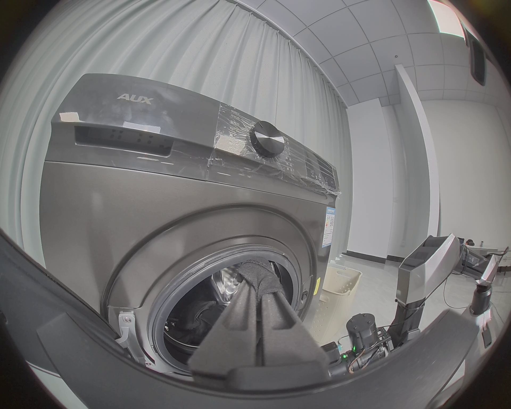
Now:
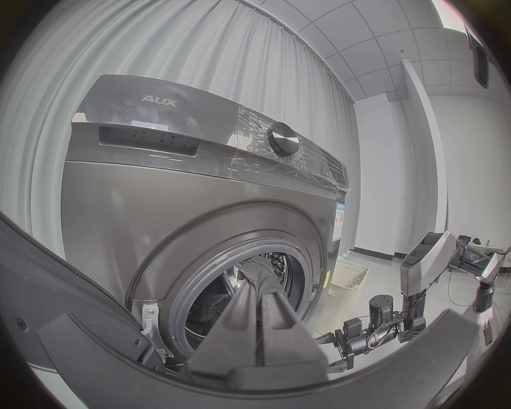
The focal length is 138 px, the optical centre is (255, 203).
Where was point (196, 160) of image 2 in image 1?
[170, 161]
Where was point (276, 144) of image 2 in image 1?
[259, 145]
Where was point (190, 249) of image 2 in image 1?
[164, 256]
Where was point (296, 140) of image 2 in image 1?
[281, 140]
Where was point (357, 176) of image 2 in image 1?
[349, 180]
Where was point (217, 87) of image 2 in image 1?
[209, 88]
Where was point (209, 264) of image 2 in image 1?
[185, 272]
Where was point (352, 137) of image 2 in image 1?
[344, 141]
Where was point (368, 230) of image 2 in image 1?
[360, 234]
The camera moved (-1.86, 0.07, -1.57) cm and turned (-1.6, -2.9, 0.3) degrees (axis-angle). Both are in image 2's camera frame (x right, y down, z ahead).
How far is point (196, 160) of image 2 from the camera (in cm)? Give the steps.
Match in image 1: (170, 161)
Lens distortion: too large to triangulate
Depth ≈ 15.7 cm
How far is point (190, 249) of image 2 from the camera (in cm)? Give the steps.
Match in image 1: (164, 256)
Lens distortion: too large to triangulate
Depth ≈ 16.9 cm
